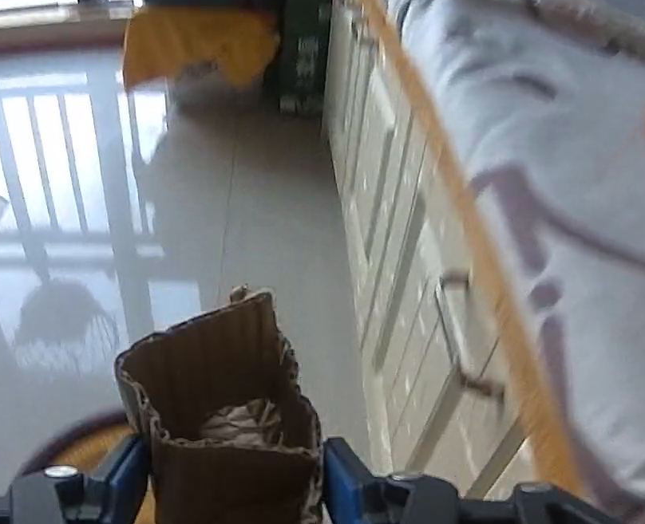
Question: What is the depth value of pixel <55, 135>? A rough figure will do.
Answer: Around 4 ft

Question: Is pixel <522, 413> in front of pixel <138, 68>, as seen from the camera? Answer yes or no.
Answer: Yes

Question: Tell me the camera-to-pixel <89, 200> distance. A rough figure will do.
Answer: Around 4 ft

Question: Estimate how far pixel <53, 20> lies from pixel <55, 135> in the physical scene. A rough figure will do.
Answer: Around 2 ft

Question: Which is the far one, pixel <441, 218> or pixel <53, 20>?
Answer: Pixel <53, 20>

